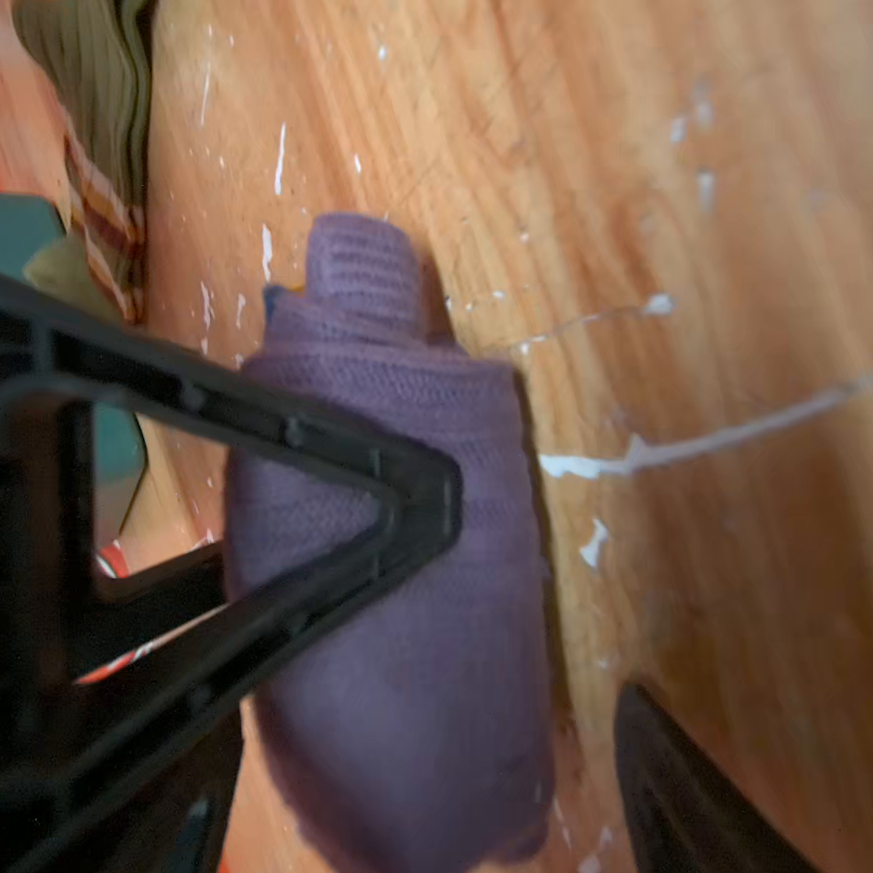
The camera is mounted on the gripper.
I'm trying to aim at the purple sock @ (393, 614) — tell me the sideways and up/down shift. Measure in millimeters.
left by 4 / up by 22

